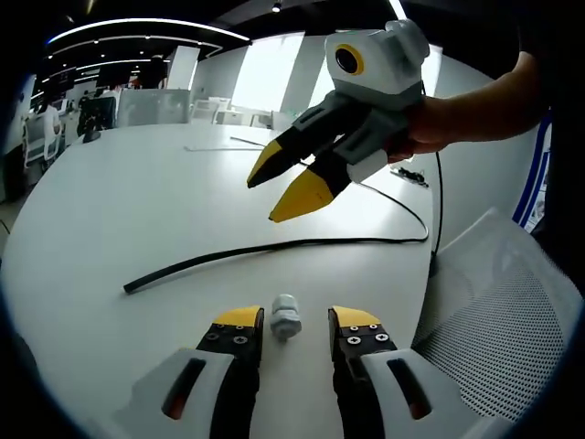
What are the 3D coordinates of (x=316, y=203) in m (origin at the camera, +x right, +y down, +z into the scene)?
(0.015, -0.013, 0.142)

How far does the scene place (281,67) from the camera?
315.9cm

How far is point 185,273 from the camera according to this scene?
0.479 feet

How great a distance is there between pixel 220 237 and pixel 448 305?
32.1cm

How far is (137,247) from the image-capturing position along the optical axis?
145mm

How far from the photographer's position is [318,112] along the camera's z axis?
6.43 inches

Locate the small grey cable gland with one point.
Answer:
[284, 317]

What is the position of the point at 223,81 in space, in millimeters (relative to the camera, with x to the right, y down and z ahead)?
(-2180, -4188, 4414)

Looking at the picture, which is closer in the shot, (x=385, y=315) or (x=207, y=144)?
(x=385, y=315)

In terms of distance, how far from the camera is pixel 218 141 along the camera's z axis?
59.5 cm

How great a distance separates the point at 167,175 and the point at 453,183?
2561 millimetres

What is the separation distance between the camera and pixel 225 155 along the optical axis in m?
0.47

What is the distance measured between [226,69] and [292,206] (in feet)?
21.38

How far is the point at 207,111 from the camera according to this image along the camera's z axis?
8.369ft

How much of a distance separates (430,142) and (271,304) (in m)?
0.21

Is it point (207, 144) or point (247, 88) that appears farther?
point (247, 88)

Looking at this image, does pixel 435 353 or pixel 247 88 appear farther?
pixel 247 88

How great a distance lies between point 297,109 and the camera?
3111 mm
